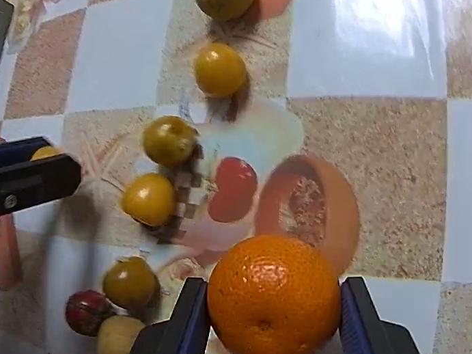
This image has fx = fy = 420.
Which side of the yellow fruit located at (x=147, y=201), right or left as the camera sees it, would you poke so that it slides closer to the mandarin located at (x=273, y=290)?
Left
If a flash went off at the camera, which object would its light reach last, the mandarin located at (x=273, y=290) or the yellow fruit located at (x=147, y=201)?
The yellow fruit
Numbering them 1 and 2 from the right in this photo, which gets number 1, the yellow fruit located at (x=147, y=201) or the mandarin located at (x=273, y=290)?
The mandarin
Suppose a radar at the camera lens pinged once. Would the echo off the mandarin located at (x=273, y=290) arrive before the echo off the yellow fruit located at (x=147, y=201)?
Yes
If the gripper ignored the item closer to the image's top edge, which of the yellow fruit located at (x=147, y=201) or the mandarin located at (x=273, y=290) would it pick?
The mandarin
